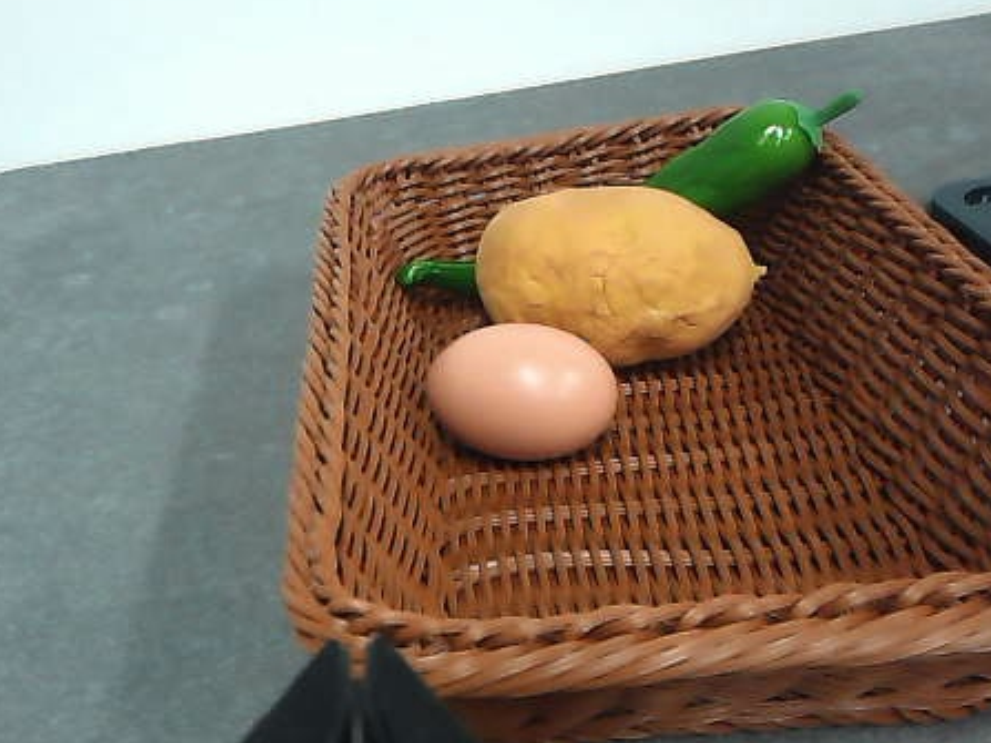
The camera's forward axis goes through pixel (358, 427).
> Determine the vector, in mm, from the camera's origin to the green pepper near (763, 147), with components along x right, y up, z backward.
(146, 101, -365)
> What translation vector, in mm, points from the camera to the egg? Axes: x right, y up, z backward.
(50, 11, -305)
